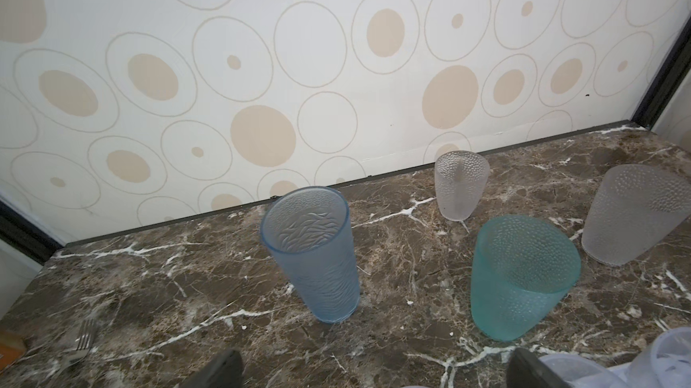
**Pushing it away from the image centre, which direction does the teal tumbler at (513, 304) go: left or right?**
right

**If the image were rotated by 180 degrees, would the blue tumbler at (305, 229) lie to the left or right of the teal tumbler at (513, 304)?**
right

